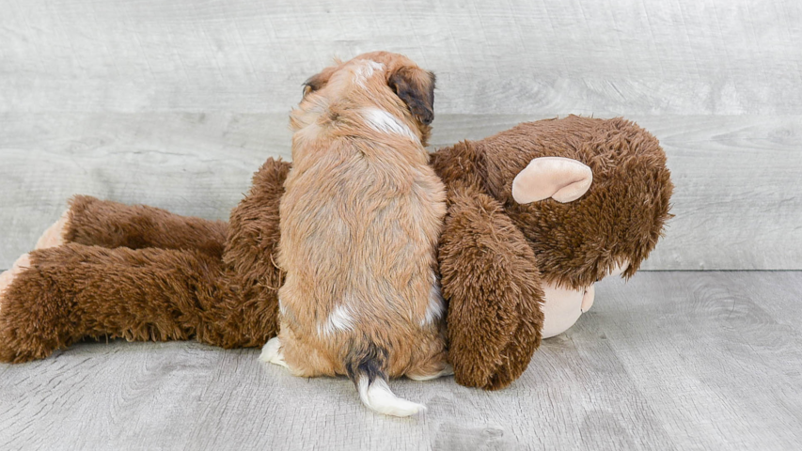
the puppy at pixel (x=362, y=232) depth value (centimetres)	81.8
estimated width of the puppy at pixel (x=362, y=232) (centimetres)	10.8
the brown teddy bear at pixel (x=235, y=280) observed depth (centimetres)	89.4
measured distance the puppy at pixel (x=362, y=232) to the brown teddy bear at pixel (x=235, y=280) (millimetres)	126
